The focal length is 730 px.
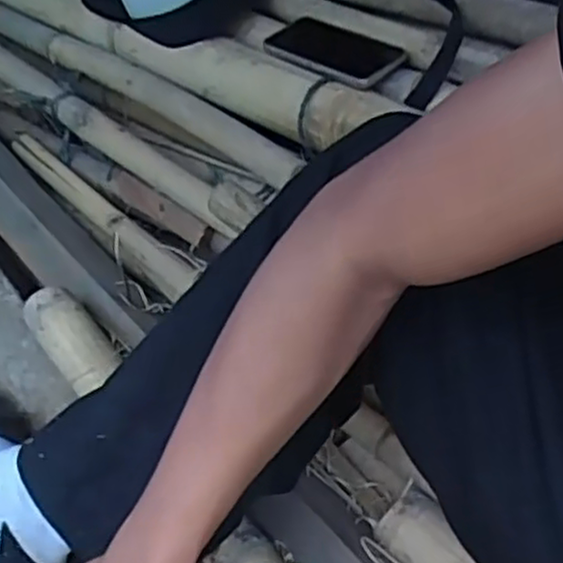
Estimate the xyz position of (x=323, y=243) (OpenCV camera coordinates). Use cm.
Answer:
(2.1, -1.7, 35.8)

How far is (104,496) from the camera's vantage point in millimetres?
517

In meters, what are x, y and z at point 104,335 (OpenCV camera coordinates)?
(-0.165, 0.052, 0.680)

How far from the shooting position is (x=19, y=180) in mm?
914

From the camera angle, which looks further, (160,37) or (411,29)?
(160,37)

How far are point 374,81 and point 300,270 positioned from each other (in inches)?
19.99

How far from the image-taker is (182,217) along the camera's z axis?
865mm

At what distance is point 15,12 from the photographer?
3.788 feet

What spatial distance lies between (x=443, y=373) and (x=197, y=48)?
58.7 cm

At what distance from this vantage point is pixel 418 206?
32.3cm

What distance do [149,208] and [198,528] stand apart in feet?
1.90

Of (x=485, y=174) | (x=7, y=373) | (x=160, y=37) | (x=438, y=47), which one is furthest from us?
(x=160, y=37)

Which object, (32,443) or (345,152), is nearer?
(345,152)

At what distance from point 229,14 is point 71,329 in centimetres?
47.0

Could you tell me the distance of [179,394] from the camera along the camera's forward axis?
20.10 inches

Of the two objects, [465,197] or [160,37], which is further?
[160,37]

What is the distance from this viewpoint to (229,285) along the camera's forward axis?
519mm

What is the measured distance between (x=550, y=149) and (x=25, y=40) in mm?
1040

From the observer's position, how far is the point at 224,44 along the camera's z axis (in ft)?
2.99

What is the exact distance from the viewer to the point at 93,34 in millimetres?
1034

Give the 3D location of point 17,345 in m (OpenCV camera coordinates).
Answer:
(-0.267, 0.067, 0.737)

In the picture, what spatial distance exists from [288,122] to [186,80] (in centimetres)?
14.0

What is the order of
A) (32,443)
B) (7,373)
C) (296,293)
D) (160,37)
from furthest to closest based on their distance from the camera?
1. (160,37)
2. (7,373)
3. (32,443)
4. (296,293)
